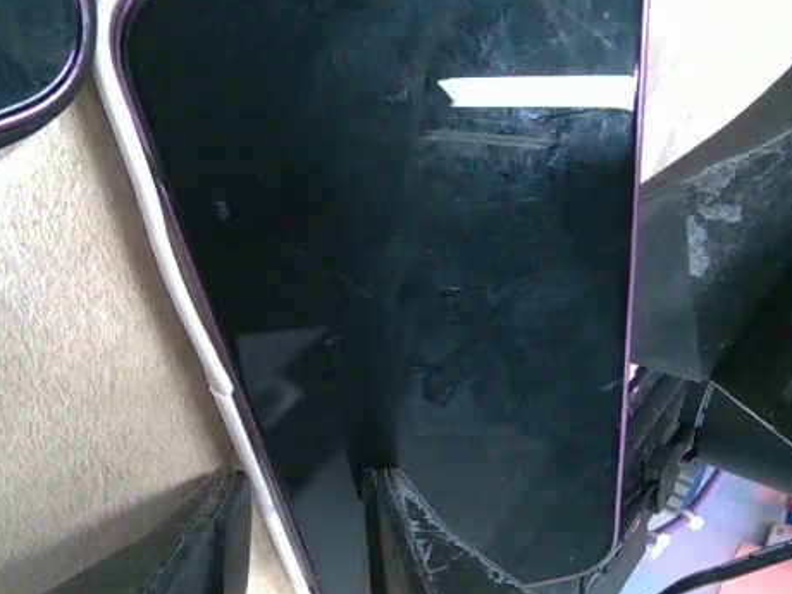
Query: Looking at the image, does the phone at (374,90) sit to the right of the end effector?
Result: Yes.
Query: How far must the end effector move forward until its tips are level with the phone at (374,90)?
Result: 2.7 cm.
